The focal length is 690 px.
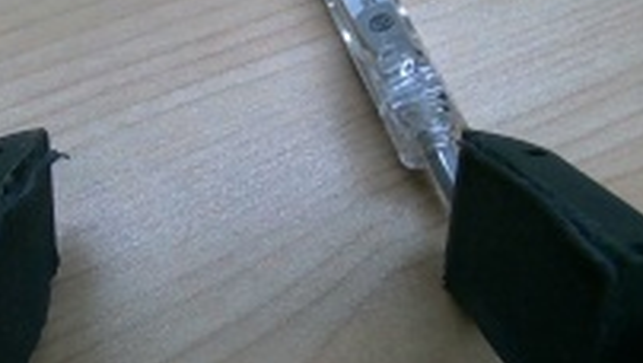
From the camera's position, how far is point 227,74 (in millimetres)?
122

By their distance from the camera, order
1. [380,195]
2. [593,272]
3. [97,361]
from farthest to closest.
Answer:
1. [380,195]
2. [97,361]
3. [593,272]

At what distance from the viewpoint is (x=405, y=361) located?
105 mm

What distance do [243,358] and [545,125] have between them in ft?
0.218

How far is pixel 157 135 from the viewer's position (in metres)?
0.114

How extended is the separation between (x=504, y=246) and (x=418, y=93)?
1.12 inches

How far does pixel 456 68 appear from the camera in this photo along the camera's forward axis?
0.131m

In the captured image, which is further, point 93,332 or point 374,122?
point 374,122

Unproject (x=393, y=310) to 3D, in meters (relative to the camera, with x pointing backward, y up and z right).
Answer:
(-0.108, -0.019, 0.010)

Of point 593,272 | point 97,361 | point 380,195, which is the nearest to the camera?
point 593,272

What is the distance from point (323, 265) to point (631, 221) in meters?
0.046

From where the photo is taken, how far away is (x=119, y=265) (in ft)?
0.338

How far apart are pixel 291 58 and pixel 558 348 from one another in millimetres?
69

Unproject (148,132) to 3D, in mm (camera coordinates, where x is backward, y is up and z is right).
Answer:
(-114, 8, -29)

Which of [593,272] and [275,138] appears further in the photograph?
[275,138]

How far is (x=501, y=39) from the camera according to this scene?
0.445 ft

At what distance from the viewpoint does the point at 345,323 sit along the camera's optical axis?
0.106 m

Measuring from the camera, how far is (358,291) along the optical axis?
10.8 centimetres

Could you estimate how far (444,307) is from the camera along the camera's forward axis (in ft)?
0.360

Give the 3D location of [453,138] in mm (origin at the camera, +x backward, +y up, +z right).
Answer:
(-102, 6, 18)

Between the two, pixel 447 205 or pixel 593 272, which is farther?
pixel 447 205

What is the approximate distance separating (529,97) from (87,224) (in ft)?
0.263
